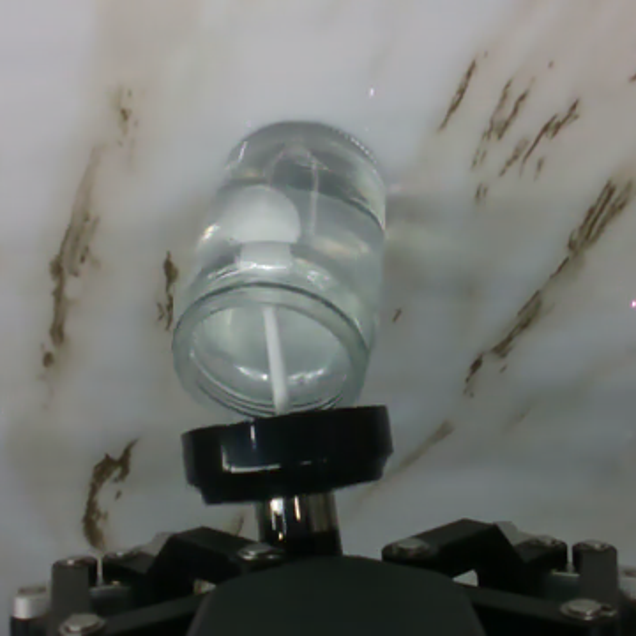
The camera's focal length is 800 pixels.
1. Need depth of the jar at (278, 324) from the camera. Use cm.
roughly 24.0 cm
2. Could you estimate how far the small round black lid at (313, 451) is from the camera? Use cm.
roughly 21.9 cm
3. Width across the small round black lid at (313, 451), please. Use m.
roughly 0.023 m
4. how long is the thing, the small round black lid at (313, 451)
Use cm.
roughly 6.1 cm
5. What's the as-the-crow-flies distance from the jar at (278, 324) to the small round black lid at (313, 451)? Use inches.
roughly 1.7 in
